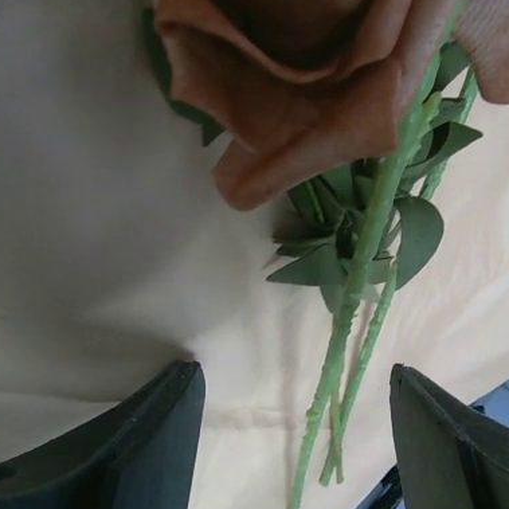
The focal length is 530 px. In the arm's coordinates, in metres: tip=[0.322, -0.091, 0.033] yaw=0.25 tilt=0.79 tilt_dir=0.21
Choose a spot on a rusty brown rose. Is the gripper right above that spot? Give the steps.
Rusty brown rose: at (309, 70)
Spot straight below the gripper: (246, 332)
Error right in the image ≈ -0.006 m, ignoring height (the point only appears right of the landing spot because of the viewpoint)
Error up in the image ≈ 0.094 m
Image right, in the arm's axes = (cos(yaw), sin(yaw)) = (cos(0.25), sin(0.25)) = (0.969, 0.247)
Image up, in the arm's axes = (-sin(yaw), cos(yaw)) = (-0.247, 0.969)
Move = error right × image right + error up × image up = -0.006 × (0.969, 0.247) + 0.094 × (-0.247, 0.969) = (-0.029, 0.090) m
Goal = tip + move = (0.322, -0.091) + (-0.029, 0.090) = (0.293, -0.001) m
Length of the move = √((-0.029)² + 0.090²) = 0.095 m
Lined up (within 0.02 m)? 0.095 ≥ 0.02, so no
